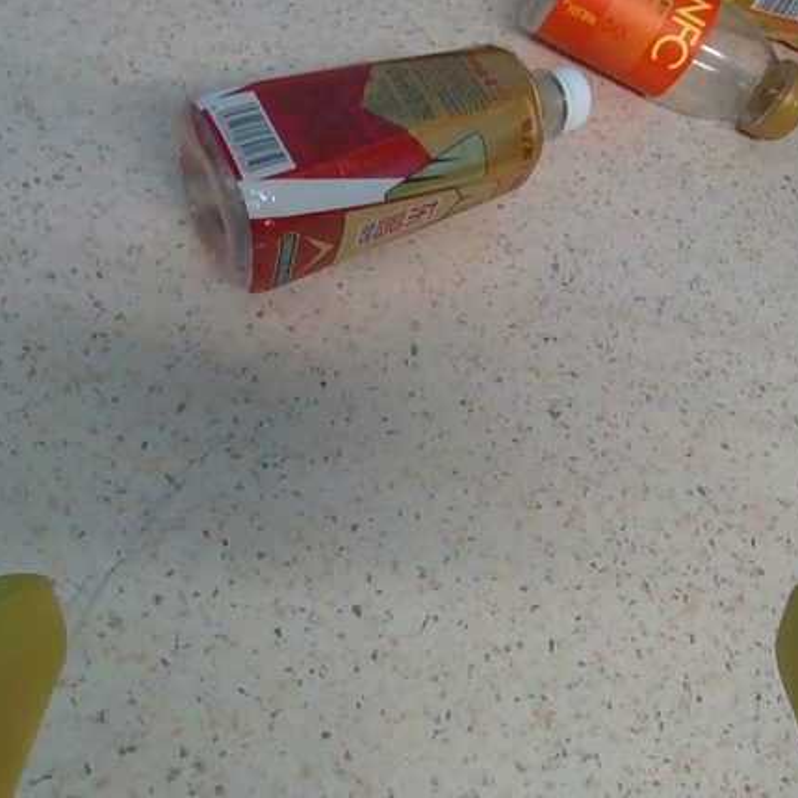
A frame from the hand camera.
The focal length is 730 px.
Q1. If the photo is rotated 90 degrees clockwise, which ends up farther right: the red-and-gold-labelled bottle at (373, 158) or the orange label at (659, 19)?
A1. the orange label

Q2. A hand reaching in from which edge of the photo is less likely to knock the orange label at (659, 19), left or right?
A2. left

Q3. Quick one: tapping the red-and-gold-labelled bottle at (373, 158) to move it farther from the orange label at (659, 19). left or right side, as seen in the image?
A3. right

